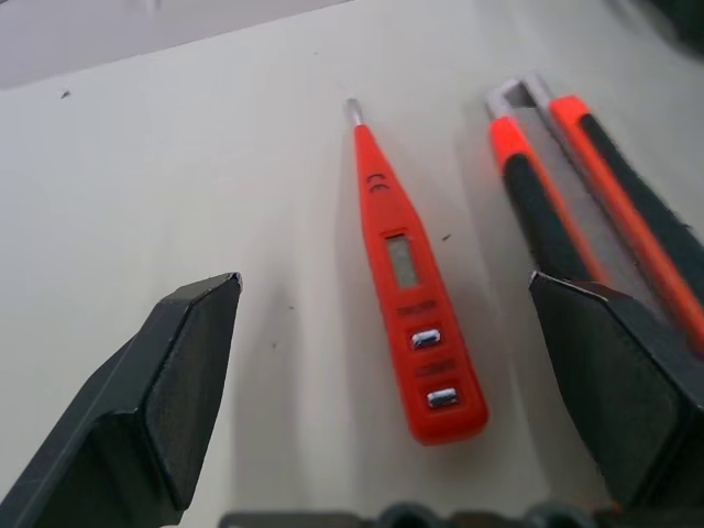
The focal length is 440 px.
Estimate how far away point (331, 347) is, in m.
0.116
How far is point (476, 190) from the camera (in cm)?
13.3
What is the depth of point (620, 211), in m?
0.110
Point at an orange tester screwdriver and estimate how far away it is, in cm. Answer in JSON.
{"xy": [441, 393], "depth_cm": 9.3}
